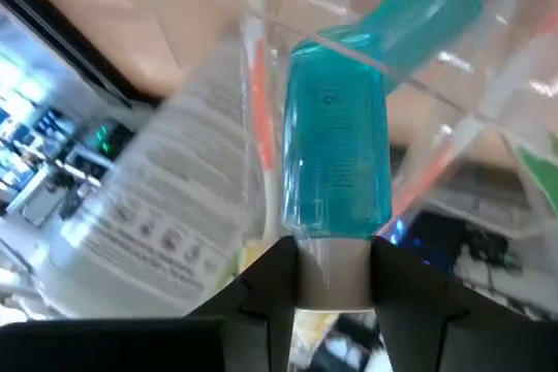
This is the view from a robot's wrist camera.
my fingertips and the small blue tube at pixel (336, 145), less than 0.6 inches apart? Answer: no
